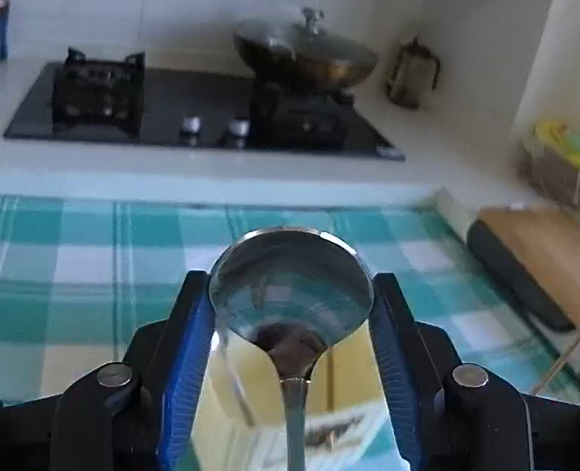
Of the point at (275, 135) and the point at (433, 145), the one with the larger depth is the point at (433, 145).
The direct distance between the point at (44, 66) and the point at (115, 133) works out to 420 millimeters.
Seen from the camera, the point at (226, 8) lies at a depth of 1096 millimeters.
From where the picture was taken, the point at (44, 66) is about 962 millimeters away.
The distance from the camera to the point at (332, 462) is 397 millimeters.
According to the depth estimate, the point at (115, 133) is 752 millimeters from the camera.
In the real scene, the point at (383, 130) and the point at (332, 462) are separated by 801 millimeters, point to point.
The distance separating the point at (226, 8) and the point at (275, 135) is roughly 454 millimeters.
